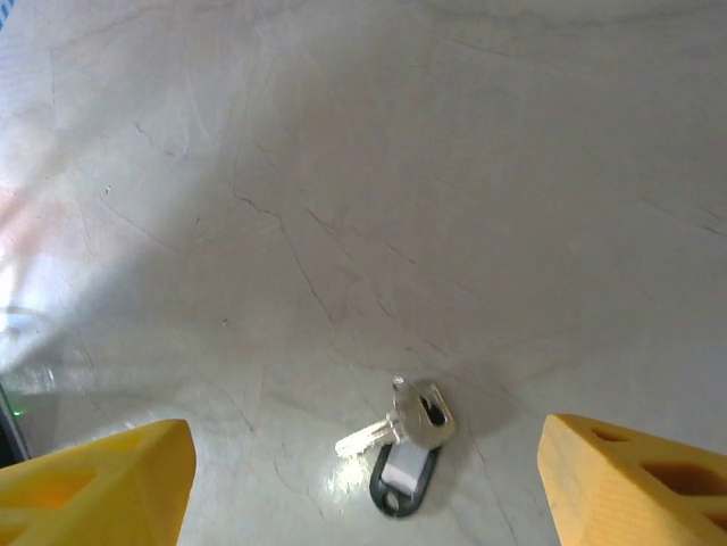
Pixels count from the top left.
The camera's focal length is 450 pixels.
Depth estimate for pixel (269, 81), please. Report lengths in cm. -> 23.4
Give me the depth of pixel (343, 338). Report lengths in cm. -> 19.5
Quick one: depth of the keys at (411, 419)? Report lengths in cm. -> 17.3
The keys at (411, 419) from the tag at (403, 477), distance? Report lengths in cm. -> 2.4
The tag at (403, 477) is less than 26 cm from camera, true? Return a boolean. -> true
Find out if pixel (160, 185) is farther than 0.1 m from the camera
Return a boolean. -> true
